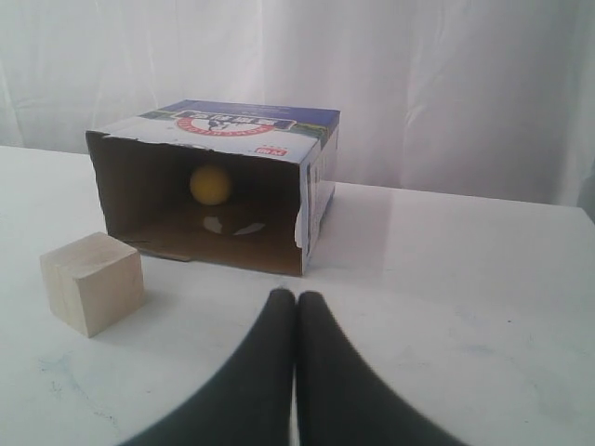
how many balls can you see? There is one ball.
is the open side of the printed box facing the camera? Yes, its open side faces the camera.
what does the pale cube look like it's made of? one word Wood
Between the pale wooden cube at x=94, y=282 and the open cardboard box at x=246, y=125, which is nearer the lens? pale wooden cube
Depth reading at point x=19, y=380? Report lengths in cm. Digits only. 36.1
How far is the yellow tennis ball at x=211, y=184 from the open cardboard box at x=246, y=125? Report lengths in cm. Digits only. 13.2
